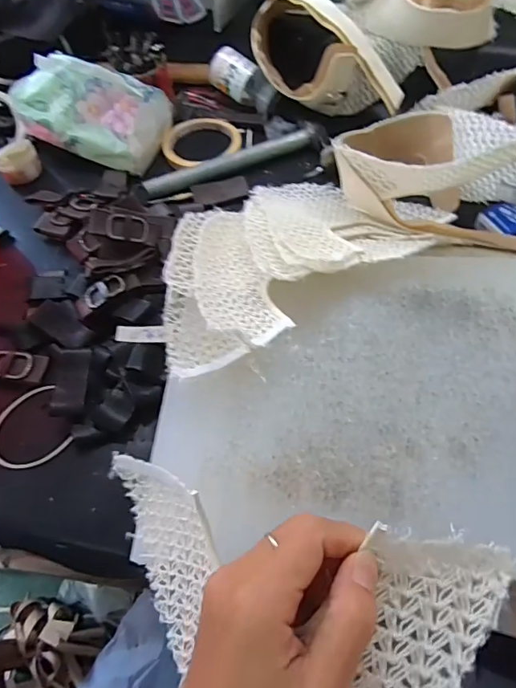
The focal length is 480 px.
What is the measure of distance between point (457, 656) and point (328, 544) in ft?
0.229

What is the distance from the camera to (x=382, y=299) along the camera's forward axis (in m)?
0.407

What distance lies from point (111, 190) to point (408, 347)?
0.380m

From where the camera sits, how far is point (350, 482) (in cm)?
33.1

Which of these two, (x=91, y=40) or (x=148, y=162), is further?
(x=91, y=40)

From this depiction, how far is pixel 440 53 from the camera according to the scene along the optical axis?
1.854ft

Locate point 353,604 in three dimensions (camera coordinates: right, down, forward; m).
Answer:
(0.038, 0.102, 0.192)

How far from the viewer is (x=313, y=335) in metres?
0.390

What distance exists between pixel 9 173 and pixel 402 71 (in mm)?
485

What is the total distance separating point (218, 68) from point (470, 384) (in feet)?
1.595

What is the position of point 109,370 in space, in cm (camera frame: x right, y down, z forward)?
(-12.7, 2.2, 43.1)

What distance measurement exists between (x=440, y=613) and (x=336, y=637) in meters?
0.053

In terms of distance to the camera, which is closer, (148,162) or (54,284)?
(54,284)

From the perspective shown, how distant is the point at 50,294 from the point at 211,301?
18.7 centimetres

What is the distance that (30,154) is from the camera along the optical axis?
0.572 m

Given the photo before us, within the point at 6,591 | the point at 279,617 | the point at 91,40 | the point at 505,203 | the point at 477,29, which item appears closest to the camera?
the point at 279,617

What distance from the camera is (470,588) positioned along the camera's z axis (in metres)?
0.209

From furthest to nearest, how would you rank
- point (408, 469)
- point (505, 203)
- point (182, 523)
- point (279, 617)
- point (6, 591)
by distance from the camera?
point (6, 591)
point (505, 203)
point (408, 469)
point (182, 523)
point (279, 617)

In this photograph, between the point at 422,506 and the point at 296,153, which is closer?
the point at 422,506

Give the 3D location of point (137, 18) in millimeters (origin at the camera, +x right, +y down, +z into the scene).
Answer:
(-156, -426, 622)

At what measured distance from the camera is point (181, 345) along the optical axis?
14.93 inches

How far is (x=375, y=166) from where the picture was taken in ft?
1.429

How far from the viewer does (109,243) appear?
46.9 centimetres
